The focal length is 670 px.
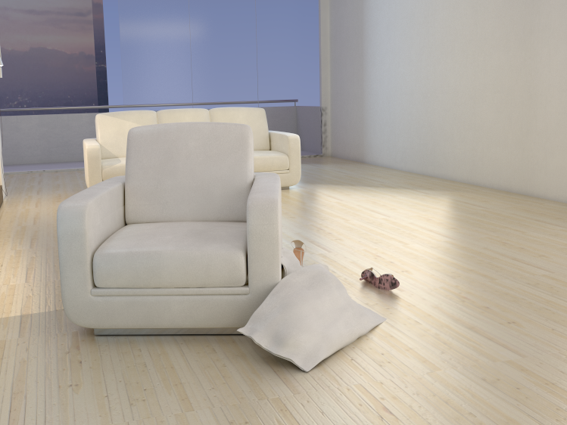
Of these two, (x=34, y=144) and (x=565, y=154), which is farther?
(x=34, y=144)

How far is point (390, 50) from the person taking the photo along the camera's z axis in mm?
8436

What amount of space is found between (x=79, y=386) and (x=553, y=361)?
1698 mm

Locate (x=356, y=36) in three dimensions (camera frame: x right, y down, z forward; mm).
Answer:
(1015, -2438, 9280)

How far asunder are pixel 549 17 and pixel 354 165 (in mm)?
3728

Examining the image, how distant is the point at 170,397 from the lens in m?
2.24

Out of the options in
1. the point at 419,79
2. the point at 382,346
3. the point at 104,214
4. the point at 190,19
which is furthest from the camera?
the point at 190,19

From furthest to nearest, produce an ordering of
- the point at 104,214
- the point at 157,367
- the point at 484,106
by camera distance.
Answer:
the point at 484,106 > the point at 104,214 > the point at 157,367

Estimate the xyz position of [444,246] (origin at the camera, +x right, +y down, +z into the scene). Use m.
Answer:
(1.02, 0.22, 4.31)

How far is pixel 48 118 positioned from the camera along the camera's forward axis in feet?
33.0

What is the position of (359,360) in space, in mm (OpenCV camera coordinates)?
(282, 548, 2530)

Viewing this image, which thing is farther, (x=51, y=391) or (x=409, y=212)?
(x=409, y=212)

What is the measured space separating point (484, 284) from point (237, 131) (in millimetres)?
1469

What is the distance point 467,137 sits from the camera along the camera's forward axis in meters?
7.06

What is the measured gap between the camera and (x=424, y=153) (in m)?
7.89

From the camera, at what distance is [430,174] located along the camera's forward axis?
25.6 ft

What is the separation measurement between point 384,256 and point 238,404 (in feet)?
6.81

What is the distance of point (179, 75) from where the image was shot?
954cm

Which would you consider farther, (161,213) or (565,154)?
(565,154)

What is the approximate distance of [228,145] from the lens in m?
3.28

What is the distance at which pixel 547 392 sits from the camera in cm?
225

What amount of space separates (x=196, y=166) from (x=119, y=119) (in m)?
3.97

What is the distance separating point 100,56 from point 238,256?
49.3ft
